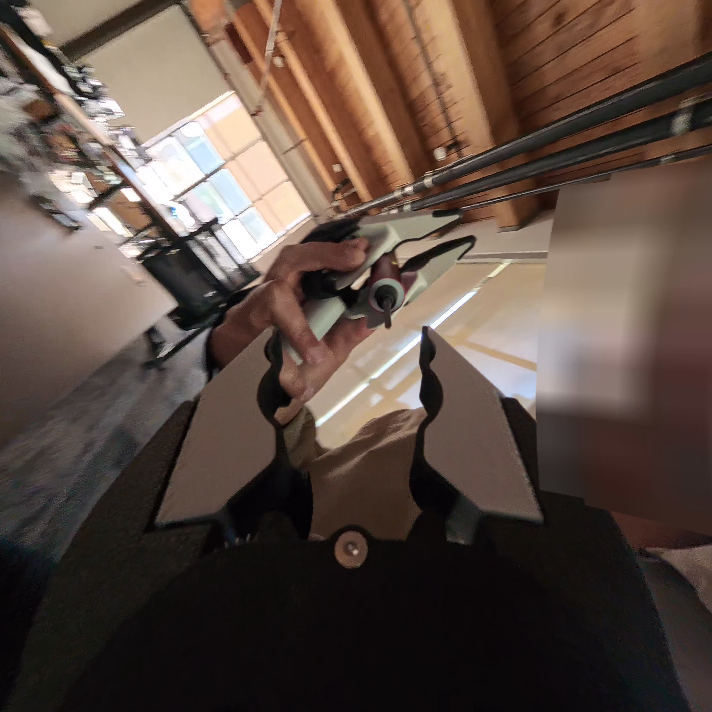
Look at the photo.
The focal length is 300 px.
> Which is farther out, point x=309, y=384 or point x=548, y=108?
point x=548, y=108
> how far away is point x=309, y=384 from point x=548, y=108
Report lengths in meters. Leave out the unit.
3.31
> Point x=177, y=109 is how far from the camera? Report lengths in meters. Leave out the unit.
4.86
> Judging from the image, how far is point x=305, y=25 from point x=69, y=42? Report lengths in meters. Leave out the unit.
3.37
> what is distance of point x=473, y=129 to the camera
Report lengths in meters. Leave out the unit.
2.62
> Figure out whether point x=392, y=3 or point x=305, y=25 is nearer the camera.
point x=392, y=3
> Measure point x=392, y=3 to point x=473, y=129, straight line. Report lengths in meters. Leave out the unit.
1.45
